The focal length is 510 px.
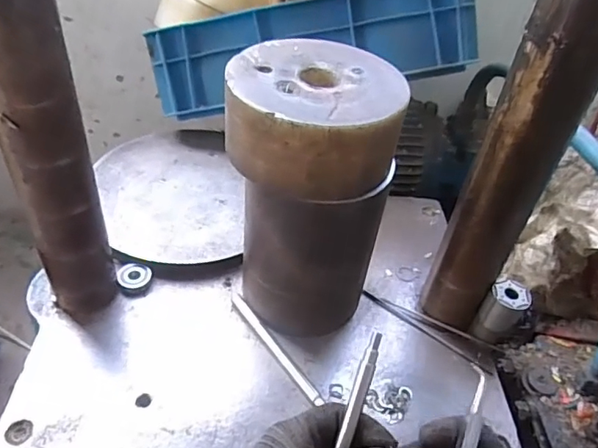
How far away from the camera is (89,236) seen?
474 millimetres

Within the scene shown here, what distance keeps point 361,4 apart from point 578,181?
0.39 metres

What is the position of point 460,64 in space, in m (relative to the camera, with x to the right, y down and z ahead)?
(0.209, -0.206, 0.663)

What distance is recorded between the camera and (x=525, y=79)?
377 mm

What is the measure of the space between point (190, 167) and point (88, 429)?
356 mm

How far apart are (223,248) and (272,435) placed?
271mm

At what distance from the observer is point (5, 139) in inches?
15.39

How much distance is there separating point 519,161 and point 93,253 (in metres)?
0.39

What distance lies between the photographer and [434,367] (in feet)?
1.70

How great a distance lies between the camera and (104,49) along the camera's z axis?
0.96 meters

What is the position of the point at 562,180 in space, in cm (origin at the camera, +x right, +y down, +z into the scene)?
(37.5, -6.2, 72.9)

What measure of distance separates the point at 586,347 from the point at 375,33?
0.49 metres

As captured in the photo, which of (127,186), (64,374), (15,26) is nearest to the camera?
(15,26)

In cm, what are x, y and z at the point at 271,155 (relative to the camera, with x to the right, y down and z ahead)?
(-2.1, -5.2, 38.6)

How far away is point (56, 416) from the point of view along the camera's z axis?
0.45 meters

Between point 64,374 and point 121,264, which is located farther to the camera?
point 121,264

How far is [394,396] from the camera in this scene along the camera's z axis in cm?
48.7

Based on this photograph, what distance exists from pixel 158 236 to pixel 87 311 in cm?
11.2

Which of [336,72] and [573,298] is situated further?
[573,298]

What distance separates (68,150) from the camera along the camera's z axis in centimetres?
41.9

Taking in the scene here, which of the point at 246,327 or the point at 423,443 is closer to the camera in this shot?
the point at 423,443

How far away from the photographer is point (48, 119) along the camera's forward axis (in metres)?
0.39

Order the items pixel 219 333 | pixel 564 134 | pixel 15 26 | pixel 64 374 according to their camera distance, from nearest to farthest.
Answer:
pixel 15 26, pixel 564 134, pixel 64 374, pixel 219 333
